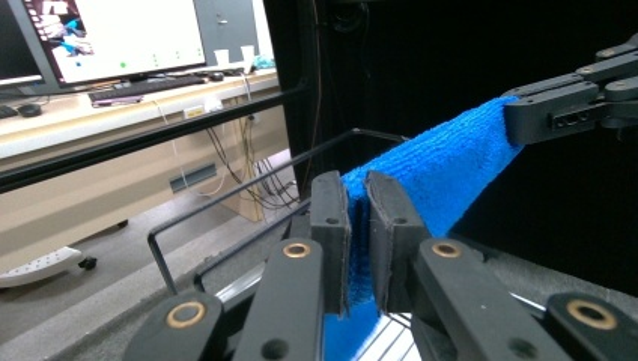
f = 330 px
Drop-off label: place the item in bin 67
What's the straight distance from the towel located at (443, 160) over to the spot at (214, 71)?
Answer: Roughly 157.5cm in a straight line.
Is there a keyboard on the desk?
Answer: Yes, there is.
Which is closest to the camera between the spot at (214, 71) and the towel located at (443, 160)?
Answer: That's the towel located at (443, 160).
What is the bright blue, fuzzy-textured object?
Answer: A cloth towel
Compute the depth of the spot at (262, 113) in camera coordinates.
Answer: Close to 153.7cm.
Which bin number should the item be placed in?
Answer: Bin 67
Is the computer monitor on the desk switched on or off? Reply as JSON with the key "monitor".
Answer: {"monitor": "on"}
